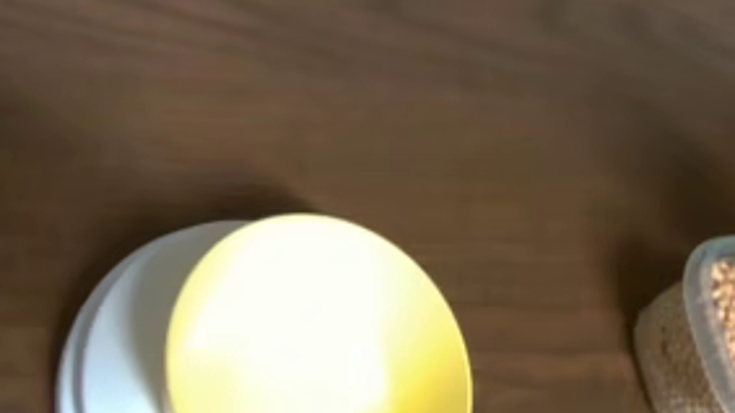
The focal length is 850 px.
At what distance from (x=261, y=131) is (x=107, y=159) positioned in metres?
0.079

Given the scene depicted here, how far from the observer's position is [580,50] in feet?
1.933

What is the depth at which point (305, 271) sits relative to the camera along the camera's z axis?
33.5 centimetres

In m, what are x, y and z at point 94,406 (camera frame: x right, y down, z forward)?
(-0.097, 0.072, 0.302)

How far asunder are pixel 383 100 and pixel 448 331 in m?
0.187

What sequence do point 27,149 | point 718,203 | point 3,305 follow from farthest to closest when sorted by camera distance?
point 718,203
point 27,149
point 3,305

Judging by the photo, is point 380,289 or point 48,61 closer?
point 380,289

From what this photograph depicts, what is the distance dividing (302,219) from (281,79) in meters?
0.156

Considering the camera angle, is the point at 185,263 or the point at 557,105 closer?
the point at 185,263

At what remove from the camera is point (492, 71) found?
533 mm

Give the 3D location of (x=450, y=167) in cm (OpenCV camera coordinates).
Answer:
(4.8, -2.1, 48.1)

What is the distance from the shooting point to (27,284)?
0.345 meters

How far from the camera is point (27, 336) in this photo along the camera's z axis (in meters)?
0.336

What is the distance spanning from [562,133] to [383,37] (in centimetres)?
13.2

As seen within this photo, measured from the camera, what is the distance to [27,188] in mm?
362

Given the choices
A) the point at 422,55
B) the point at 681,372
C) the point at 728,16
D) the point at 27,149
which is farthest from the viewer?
the point at 728,16

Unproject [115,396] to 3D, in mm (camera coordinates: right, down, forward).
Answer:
(-90, 69, 305)

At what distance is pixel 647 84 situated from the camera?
0.611 metres

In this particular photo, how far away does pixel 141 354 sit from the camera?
31.3 centimetres

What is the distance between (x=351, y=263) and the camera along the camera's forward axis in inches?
13.12

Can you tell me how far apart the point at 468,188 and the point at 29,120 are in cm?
23.0

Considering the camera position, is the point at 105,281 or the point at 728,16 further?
the point at 728,16

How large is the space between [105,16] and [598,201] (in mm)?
305
